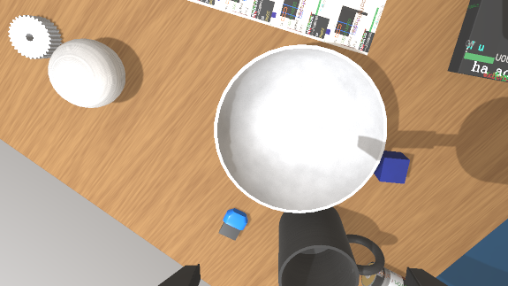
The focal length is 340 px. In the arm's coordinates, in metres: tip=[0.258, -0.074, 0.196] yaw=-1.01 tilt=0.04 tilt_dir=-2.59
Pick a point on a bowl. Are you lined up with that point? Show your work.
Bowl: at (300, 128)
Where the gripper would land: (288, 122)
Offset right in the picture ≈ 0.014 m
Offset up in the picture ≈ -0.008 m
Picture right, in the arm's axes = (cos(yaw), sin(yaw)) = (cos(-1.01), sin(-1.01)) = (0.532, -0.847)
Picture up, in the arm's axes = (-sin(yaw), cos(yaw)) = (0.847, 0.532)
Move = offset right · picture right + offset up · picture up = 0.014 · (0.532, -0.847) + (-0.008) · (0.847, 0.532) = (0.001, -0.016) m
New position = tip + move = (0.258, -0.074) + (0.001, -0.016) = (0.259, -0.090) m
Length of the move = √(0.001² + (-0.016)²) = 0.016 m
Lined up (within 0.02 m)? 0.016 < 0.02, so yes
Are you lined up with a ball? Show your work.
Ball: at (87, 73)
Where the gripper would land: (288, 122)
Offset right in the picture ≈ -0.185 m
Offset up in the picture ≈ 0.056 m
Picture right, in the arm's axes = (cos(yaw), sin(yaw)) = (cos(-1.01), sin(-1.01)) = (0.532, -0.847)
Picture up, in the arm's axes = (-sin(yaw), cos(yaw)) = (0.847, 0.532)
Move = offset right · picture right + offset up · picture up = -0.185 · (0.532, -0.847) + 0.056 · (0.847, 0.532) = (-0.051, 0.186) m
New position = tip + move = (0.258, -0.074) + (-0.051, 0.186) = (0.207, 0.112) m
Length of the move = √((-0.051)² + 0.186²) = 0.193 m
Lined up (within 0.02 m)? 0.193 ≥ 0.02, so no
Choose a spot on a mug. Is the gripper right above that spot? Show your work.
Mug: at (320, 267)
Where the gripper would land: (288, 122)
Offset right in the picture ≈ 0.042 m
Offset up in the picture ≈ -0.170 m
Picture right, in the arm's axes = (cos(yaw), sin(yaw)) = (cos(-1.01), sin(-1.01)) = (0.532, -0.847)
Picture up, in the arm's axes = (-sin(yaw), cos(yaw)) = (0.847, 0.532)
Move = offset right · picture right + offset up · picture up = 0.042 · (0.532, -0.847) + (-0.170) · (0.847, 0.532) = (-0.122, -0.126) m
New position = tip + move = (0.258, -0.074) + (-0.122, -0.126) = (0.136, -0.200) m
Length of the move = √((-0.122)² + (-0.126)²) = 0.175 m
Lined up (within 0.02 m)? 0.175 ≥ 0.02, so no
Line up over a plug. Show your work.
Plug: at (233, 223)
Where the gripper would land: (288, 122)
Offset right in the picture ≈ -0.064 m
Offset up in the picture ≈ -0.122 m
Picture right, in the arm's axes = (cos(yaw), sin(yaw)) = (cos(-1.01), sin(-1.01)) = (0.532, -0.847)
Picture up, in the arm's axes = (-sin(yaw), cos(yaw)) = (0.847, 0.532)
Move = offset right · picture right + offset up · picture up = -0.064 · (0.532, -0.847) + (-0.122) · (0.847, 0.532) = (-0.137, -0.011) m
New position = tip + move = (0.258, -0.074) + (-0.137, -0.011) = (0.121, -0.085) m
Length of the move = √((-0.137)² + (-0.011)²) = 0.137 m
Lined up already (within 0.02 m)? 0.137 ≥ 0.02, so no
